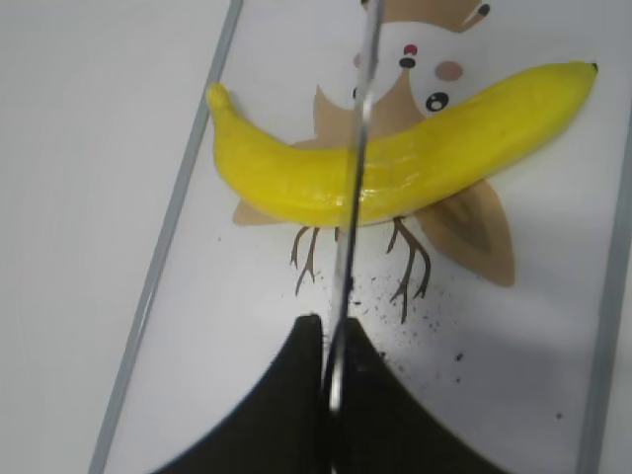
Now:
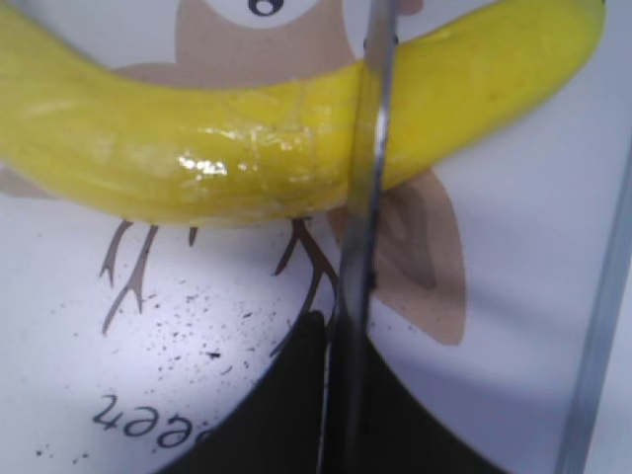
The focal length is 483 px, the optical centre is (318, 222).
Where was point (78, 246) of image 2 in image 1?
[278, 249]
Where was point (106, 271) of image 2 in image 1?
[293, 260]
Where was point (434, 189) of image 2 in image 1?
[483, 189]
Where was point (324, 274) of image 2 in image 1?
[417, 250]
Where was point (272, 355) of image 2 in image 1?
[391, 302]
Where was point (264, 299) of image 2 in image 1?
[382, 269]
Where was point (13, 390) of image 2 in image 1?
[254, 328]
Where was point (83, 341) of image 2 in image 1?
[286, 300]
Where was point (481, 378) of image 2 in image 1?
[532, 307]
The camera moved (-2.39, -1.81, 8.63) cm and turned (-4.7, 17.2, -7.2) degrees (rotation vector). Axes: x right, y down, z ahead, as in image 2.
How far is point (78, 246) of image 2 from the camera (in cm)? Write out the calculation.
Same point in image 1: (278, 249)
Lens distortion: small
Without the rotation = (278, 249) rotated by (4.7, -17.2, 7.2) degrees = (123, 194)
Parallax in y = 194 − 246 = -52 px
Pixels from centre = 194 − 222 = -28 px
Depth = (focal length × move down − pixels from centre × move ahead) ÷ parallax = (483 × (-1.81) − (-28) × 8.63) ÷ (-52) = (-874.23 − (-241.64)) ÷ (-52) = -632.59 ÷ (-52) = 12.2 cm
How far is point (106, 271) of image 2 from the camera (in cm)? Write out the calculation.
Same point in image 1: (293, 260)
Lens distortion: small
Without the rotation = (293, 260) rotated by (4.7, -17.2, 7.2) degrees = (139, 208)
Parallax in y = 208 − 271 = -63 px
Pixels from centre = 208 − 222 = -14 px
Depth = (focal length × move down − pixels from centre × move ahead) ÷ parallax = (483 × (-1.81) − (-14) × 8.63) ÷ (-63) = (-874.23 − (-120.82)) ÷ (-63) = -753.41 ÷ (-63) = 12.0 cm
